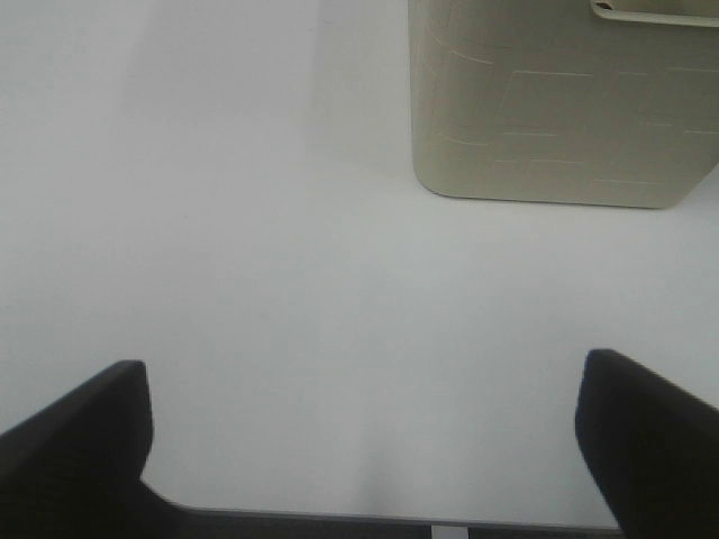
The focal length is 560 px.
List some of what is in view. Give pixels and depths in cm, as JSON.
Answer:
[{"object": "beige basket", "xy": [561, 100], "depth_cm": 32.4}]

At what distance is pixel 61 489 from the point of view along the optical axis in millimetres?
87

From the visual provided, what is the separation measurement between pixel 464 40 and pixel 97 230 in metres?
0.281

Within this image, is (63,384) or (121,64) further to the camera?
(121,64)

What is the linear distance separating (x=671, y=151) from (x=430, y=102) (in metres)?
0.153

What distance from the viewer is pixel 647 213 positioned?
41.9 centimetres

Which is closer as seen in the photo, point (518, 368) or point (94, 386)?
point (94, 386)

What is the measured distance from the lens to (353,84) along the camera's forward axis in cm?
50.0

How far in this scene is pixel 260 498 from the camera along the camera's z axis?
1.011 feet

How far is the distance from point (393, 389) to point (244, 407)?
0.296ft

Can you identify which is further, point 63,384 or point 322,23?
point 322,23

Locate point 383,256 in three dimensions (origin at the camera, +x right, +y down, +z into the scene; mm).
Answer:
(17, 5, 397)

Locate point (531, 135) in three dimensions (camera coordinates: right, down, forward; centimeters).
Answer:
(10.7, -7.2, 35.2)

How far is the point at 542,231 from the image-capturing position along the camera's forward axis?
0.411 m

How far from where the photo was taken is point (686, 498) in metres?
0.086

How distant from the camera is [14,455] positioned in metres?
0.081

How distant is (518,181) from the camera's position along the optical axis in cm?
39.6

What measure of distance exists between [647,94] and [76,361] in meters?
0.369
